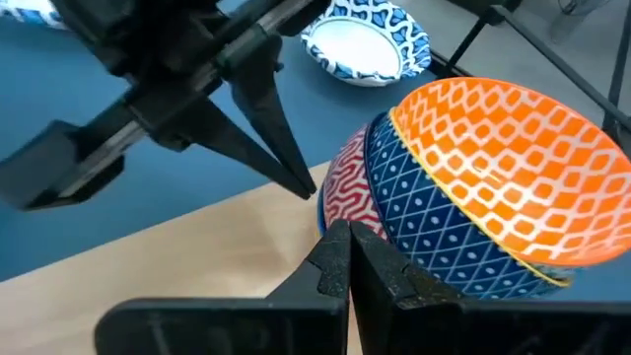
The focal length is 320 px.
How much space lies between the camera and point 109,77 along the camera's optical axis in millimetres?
329

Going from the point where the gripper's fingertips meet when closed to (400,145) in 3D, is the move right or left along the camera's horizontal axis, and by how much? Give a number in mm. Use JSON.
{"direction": "right", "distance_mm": 27}

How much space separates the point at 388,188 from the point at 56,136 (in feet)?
0.455

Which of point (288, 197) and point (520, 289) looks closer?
point (520, 289)

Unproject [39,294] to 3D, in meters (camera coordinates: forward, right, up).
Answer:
(0.185, -0.163, -0.067)

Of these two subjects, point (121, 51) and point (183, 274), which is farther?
point (183, 274)

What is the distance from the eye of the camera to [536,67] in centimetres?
220.0

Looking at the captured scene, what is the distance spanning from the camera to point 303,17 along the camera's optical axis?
199 millimetres

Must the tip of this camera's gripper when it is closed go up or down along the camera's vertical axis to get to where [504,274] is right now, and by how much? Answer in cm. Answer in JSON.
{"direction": "down", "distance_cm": 2.1}

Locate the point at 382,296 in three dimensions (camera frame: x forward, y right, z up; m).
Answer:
(0.065, 0.012, -0.024)

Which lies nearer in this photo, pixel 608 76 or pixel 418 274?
pixel 418 274

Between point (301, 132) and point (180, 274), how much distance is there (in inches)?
7.69

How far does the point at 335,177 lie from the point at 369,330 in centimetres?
10.9

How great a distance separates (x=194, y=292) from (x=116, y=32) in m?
0.156

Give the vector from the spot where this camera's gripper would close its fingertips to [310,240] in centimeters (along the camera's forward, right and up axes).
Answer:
(13.6, -1.8, -2.8)

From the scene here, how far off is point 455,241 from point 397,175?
37mm

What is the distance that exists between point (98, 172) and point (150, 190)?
142 mm

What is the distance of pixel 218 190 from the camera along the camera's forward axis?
0.293 meters

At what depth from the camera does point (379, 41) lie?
45.9 cm

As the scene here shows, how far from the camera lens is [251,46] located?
0.146 m

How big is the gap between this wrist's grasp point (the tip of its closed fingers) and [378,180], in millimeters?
51

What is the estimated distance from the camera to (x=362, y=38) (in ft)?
1.490

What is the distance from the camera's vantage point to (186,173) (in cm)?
29.5

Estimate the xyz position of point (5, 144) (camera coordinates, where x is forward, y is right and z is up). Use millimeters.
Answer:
(269, -266, 29)

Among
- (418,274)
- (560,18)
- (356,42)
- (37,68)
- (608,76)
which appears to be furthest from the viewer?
(560,18)

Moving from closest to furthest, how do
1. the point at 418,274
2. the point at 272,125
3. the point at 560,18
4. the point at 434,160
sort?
the point at 418,274
the point at 272,125
the point at 434,160
the point at 560,18

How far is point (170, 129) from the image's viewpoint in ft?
0.452
